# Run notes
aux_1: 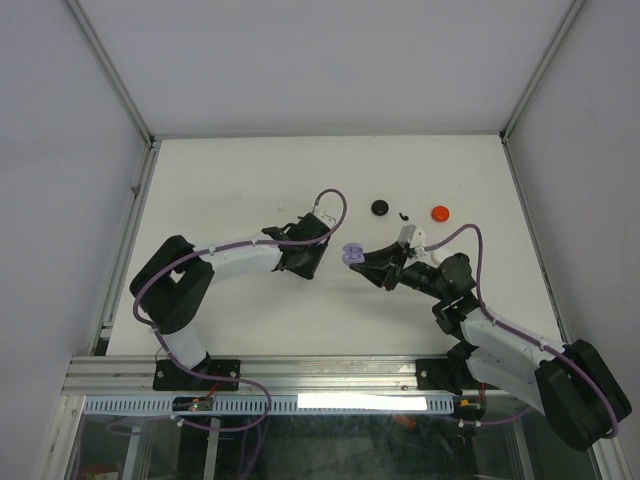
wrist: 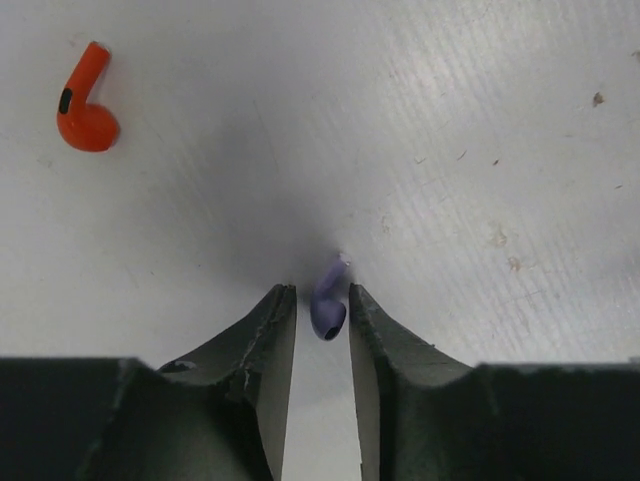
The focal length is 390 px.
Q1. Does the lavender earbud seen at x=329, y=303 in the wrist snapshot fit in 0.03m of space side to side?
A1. yes

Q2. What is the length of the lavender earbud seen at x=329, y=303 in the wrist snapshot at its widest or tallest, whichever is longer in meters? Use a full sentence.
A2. Lengthwise, the lavender earbud seen at x=329, y=303 in the wrist snapshot comes in at around 0.029m.

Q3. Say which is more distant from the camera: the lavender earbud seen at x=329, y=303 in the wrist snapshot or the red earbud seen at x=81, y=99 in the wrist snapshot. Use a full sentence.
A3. Of the lavender earbud seen at x=329, y=303 in the wrist snapshot and the red earbud seen at x=81, y=99 in the wrist snapshot, the one sitting further away is the lavender earbud.

